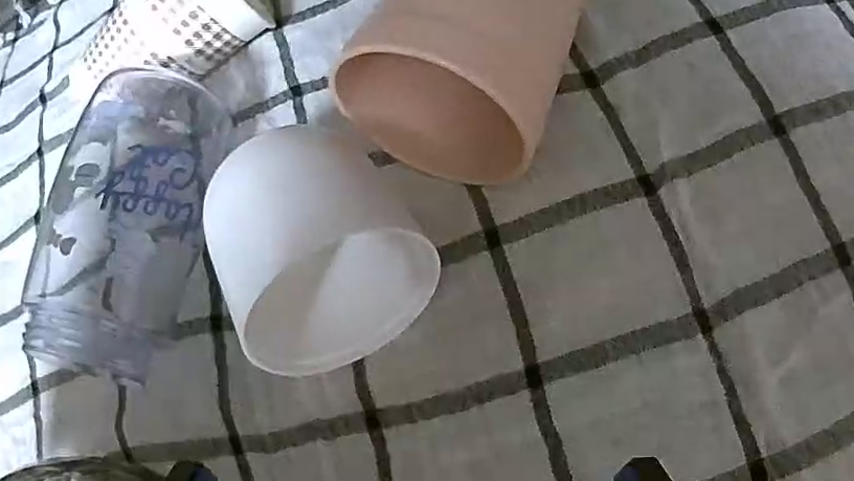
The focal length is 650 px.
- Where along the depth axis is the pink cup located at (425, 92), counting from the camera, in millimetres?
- 226 mm from the camera.
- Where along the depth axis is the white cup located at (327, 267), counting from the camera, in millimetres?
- 194 mm from the camera.
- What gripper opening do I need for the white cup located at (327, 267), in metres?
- That'd be about 0.061 m.
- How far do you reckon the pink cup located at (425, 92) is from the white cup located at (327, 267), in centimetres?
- Approximately 7.9 cm.
